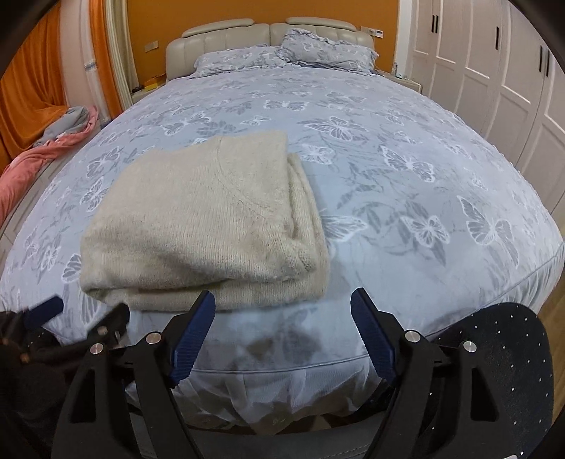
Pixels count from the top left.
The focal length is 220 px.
please estimate depth for the bed located at [406, 148] In this image, the depth of the bed located at [406, 148] is roughly 38.7 centimetres.
Which of the two, point [112, 219] or point [173, 127], is further from the camera? Comparing point [173, 127] and point [112, 219], the more distant object is point [173, 127].
Based on this photo, what's the distance between the bed located at [406, 148] and point [112, 219]? In the real scene, the bed located at [406, 148] and point [112, 219] are separated by 51.1 centimetres, point to point.
How far into the scene is point [166, 136], counting from the camera? From the lens, point [166, 136] is about 45.0 centimetres away.
Is point [229, 179] nearer to the camera than point [159, 258], or the other way round? Checking point [159, 258] against point [229, 179], the one with less depth is point [159, 258].
Of point [167, 101] and point [185, 108], which has the smaller depth? Depth-wise, of point [167, 101] and point [185, 108], the nearer is point [185, 108].
If I drew a straight line from point [166, 136] to point [185, 108], how long would it be? A string stretched from point [166, 136] to point [185, 108] would measure 25.9 centimetres.
